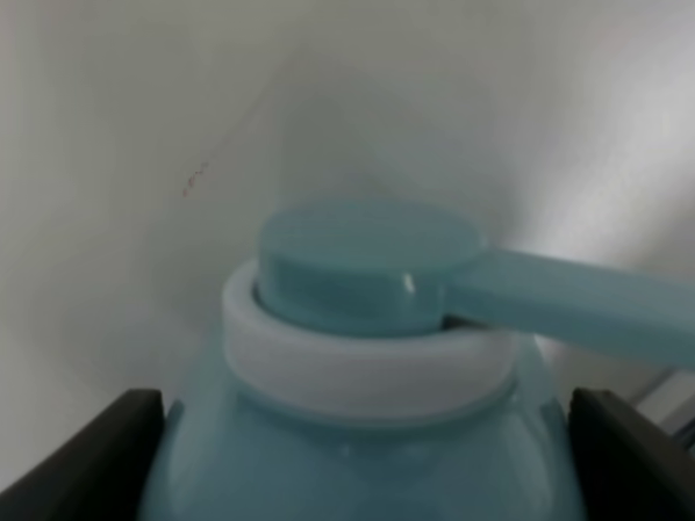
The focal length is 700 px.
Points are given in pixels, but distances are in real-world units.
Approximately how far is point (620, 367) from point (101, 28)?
0.15 metres

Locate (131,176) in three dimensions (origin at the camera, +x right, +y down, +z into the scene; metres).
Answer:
(-0.050, -0.019, 0.164)

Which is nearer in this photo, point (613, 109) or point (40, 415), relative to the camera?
point (613, 109)

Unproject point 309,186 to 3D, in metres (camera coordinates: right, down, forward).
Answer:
(-0.009, -0.017, 0.164)

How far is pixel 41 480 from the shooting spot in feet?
0.31

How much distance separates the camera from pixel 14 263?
175 mm

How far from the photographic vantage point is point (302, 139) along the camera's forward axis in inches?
6.25

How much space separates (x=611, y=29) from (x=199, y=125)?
90mm

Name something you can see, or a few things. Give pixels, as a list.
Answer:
- pencil sharpener (366, 370)

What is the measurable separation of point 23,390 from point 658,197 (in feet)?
0.55

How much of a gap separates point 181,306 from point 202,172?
0.04 metres

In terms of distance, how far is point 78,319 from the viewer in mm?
180

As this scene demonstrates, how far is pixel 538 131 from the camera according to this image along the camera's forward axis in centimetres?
15.4

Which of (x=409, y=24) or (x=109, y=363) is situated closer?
(x=409, y=24)

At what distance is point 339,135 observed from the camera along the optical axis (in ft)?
0.52

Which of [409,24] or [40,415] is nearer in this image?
[409,24]

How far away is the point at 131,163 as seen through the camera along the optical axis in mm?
163

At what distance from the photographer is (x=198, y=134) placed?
15.9cm
